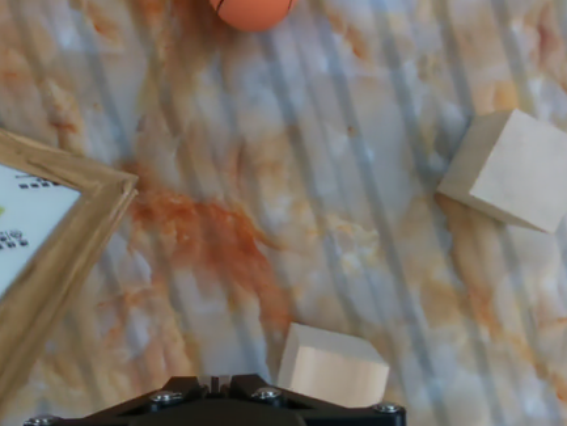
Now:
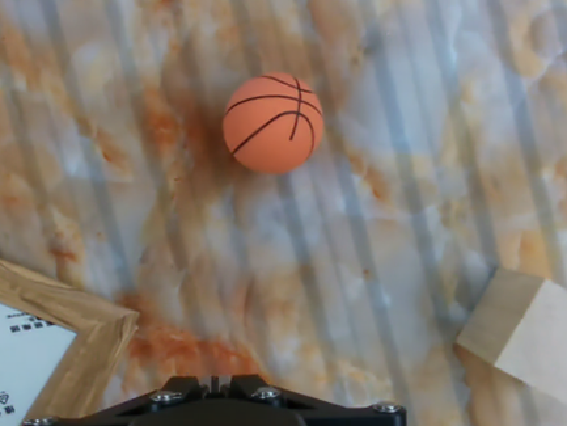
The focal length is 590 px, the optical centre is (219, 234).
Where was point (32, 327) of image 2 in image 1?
[39, 185]
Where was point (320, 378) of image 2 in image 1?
[311, 231]
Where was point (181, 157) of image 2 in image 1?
[170, 26]
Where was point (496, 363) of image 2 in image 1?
[471, 192]
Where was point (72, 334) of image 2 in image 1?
[77, 193]
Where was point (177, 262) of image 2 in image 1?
[171, 129]
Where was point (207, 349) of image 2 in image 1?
[204, 211]
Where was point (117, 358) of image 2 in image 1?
[119, 211]
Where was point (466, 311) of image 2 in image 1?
[445, 160]
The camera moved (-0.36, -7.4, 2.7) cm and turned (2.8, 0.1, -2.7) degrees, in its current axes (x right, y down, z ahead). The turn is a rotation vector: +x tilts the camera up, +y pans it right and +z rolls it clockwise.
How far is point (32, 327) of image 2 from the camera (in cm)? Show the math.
In image 1: (39, 185)
Lens distortion: small
With the camera's turn undone = (39, 185) rotated by (-2.8, -0.1, 2.7) degrees = (40, 205)
Parallax in y = 205 - 327 = -122 px
Pixels from centre = 205 - 234 = -29 px
Depth = (focal length * move down - pixels from centre * move ahead) / parallax = (590 * (-7.4) - (-29) * 2.7) / (-122) = (-4366 - (-78.3)) / (-122) = -4287.7 / (-122) = 35.1 cm
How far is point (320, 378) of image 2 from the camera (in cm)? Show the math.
In image 1: (311, 231)
Lens distortion: small
With the camera's turn undone = (311, 231) rotated by (-2.8, -0.1, 2.7) degrees = (309, 264)
Parallax in y = 264 - 378 = -114 px
Pixels from centre = 264 - 234 = 30 px
Depth = (focal length * move down - pixels from centre * move ahead) / parallax = (590 * (-7.4) - 30 * 2.7) / (-114) = (-4366 - 81) / (-114) = -4447 / (-114) = 39.0 cm
